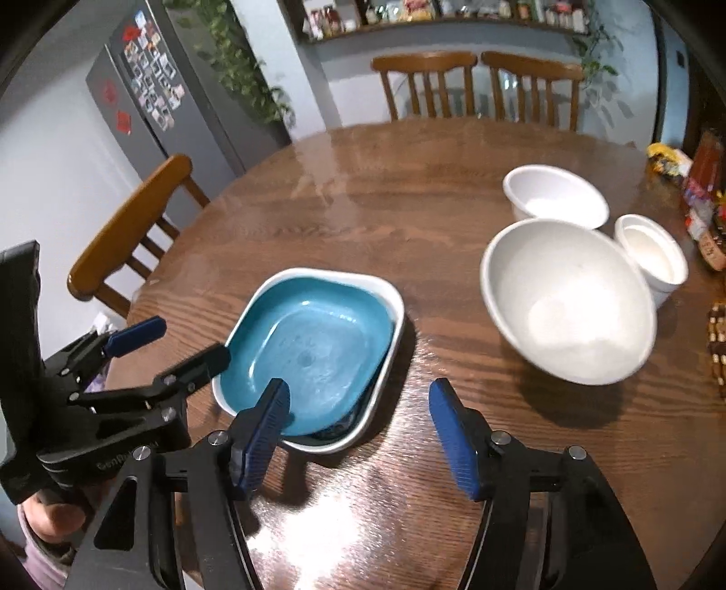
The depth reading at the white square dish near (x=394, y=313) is 21.1 cm.
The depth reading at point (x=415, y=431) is 17.9 cm.
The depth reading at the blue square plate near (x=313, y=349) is 22.5 cm.
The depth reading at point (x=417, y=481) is 15.8 cm.
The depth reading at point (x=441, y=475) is 15.6 cm.
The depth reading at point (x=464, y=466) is 7.3 cm.
